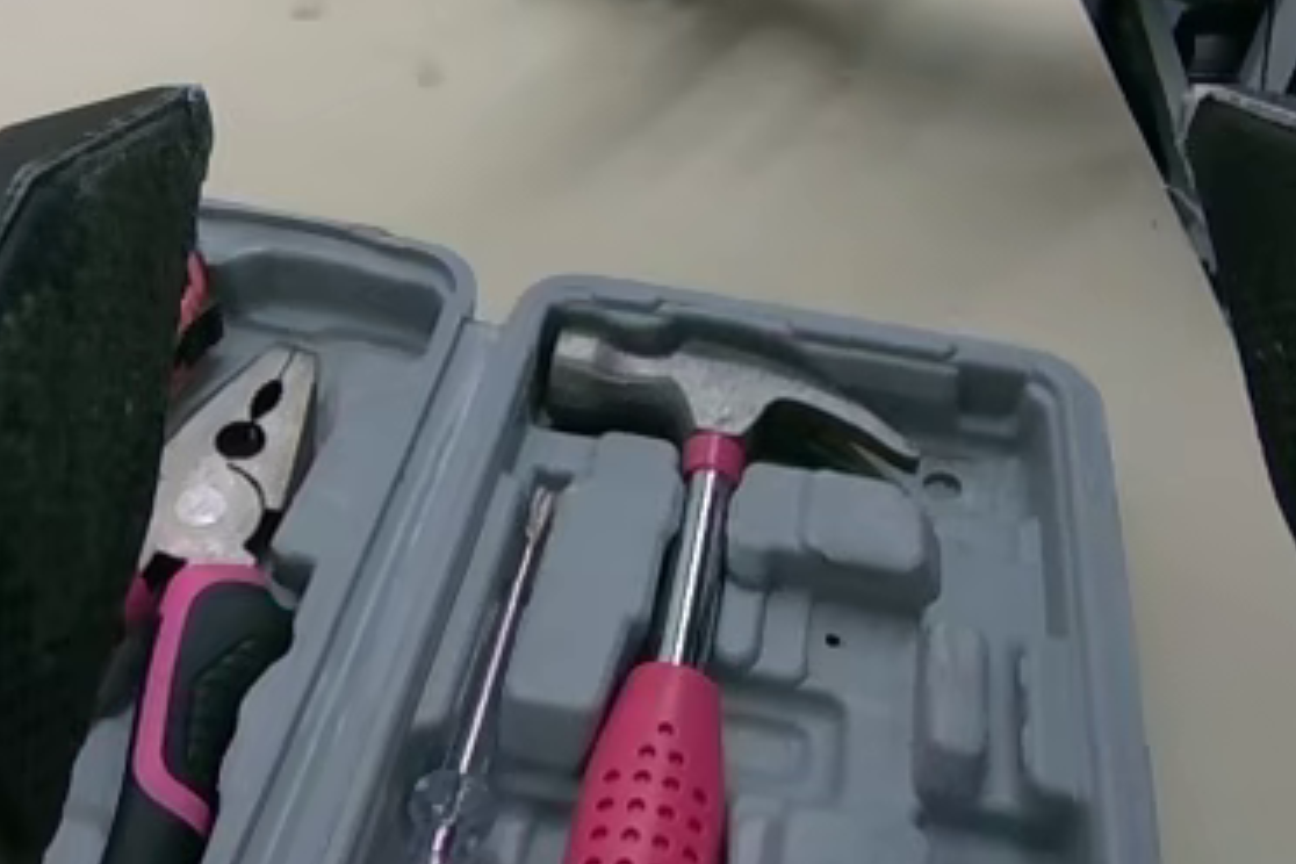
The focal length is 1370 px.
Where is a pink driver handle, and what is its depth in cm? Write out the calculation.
Position in the image: (646, 844)
Opposite edges: (583, 790), (722, 823)
Span in pixels = sqrt((722 - 583)**2 + (823 - 790)**2) = 143 px
True span ~ 2.0 cm
Depth = focal length * true span / span in pixels = 1370 * 2.0 / 143 = 19.2 cm
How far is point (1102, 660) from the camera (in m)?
0.218
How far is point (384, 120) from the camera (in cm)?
37.4
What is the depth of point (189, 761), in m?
0.198
